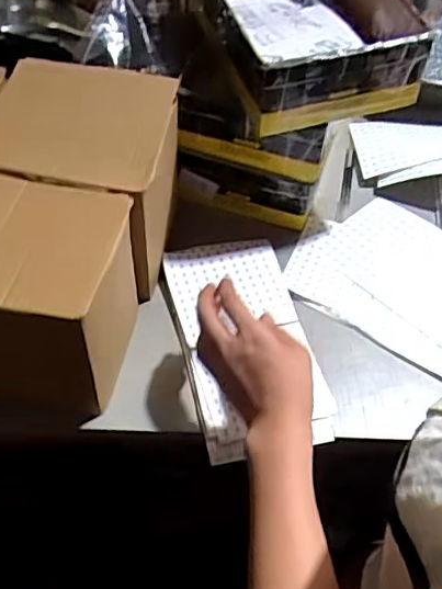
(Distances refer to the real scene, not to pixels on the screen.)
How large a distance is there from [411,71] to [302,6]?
182 millimetres

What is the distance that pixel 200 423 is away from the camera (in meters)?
0.594

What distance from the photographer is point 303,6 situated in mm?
730

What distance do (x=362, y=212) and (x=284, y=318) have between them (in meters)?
0.188

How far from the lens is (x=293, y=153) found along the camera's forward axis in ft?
2.239

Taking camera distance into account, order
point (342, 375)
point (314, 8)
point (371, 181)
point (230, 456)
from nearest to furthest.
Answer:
point (230, 456) < point (342, 375) < point (314, 8) < point (371, 181)

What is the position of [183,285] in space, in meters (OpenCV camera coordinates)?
(-0.042, -0.008, 0.688)

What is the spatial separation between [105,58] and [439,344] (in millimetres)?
543

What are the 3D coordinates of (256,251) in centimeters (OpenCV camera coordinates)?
(4.1, -4.8, 72.5)

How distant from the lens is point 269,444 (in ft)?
1.597

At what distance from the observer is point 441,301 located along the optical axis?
0.695 meters

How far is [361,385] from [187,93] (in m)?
0.357

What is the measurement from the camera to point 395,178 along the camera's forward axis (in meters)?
0.789

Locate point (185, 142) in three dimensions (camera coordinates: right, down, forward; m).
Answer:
(-0.040, -0.170, 0.715)

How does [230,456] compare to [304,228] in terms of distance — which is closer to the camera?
[230,456]

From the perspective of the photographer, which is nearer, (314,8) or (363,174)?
(314,8)

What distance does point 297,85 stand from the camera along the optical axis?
592 millimetres

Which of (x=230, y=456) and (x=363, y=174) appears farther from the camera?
(x=363, y=174)

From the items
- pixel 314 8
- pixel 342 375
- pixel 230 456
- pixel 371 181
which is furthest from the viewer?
pixel 371 181

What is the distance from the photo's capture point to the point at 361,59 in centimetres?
59.7

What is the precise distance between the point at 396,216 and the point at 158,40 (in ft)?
1.261

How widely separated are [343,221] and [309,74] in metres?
0.216

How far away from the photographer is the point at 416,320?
682 millimetres
